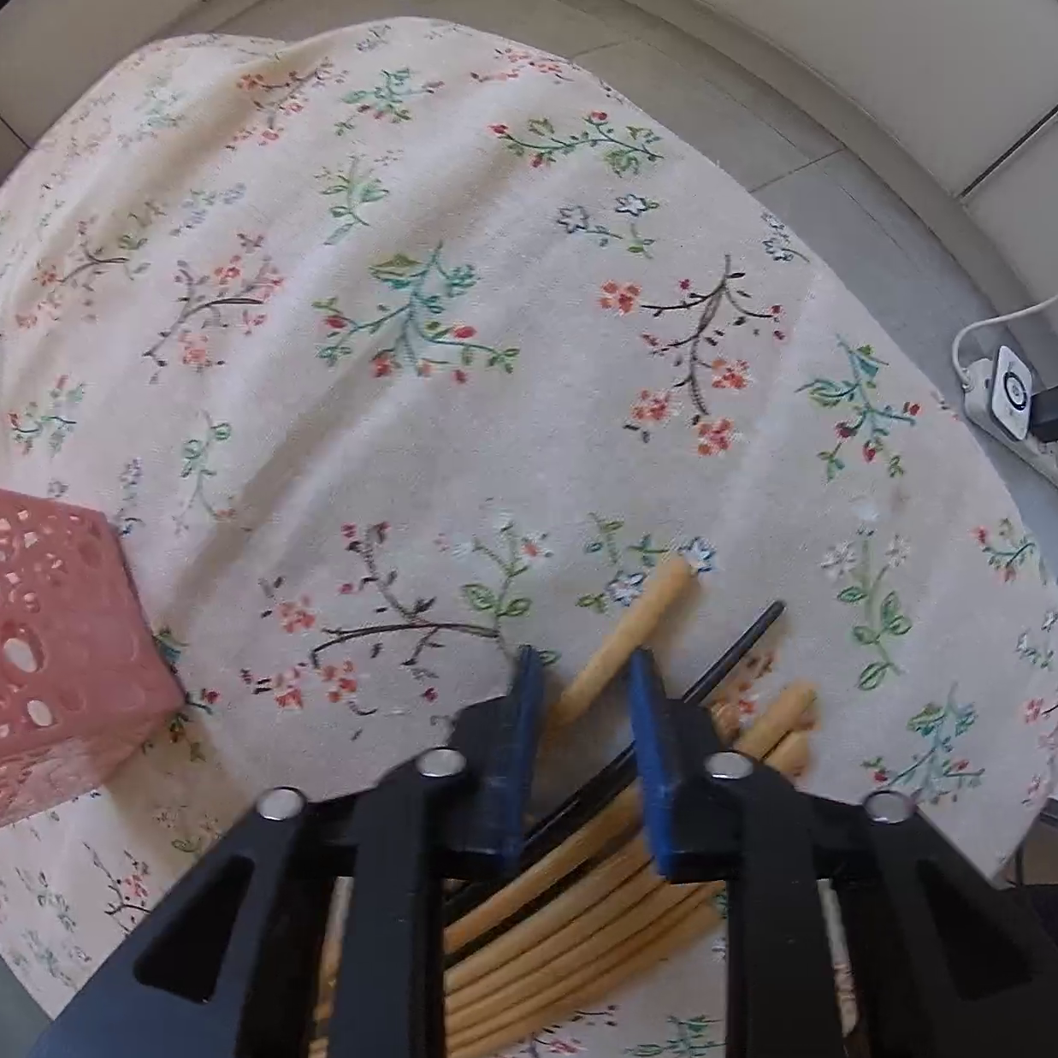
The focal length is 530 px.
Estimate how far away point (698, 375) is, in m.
0.131
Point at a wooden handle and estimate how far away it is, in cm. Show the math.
Position in the image: (671, 577)
Edge pixels: (547, 729), (685, 561)
Size in the image = √((685 − 547)² + (729 − 561)²) = 217 px
Physical size ≈ 5.3 cm
Distance from the camera = focal length × physical size / size in the image = 530 × 5.3 / 217 = 12.9 cm
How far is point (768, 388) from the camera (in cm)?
13.2
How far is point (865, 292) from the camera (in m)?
0.436
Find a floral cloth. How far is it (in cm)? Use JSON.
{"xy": [396, 339], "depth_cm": 12.5}
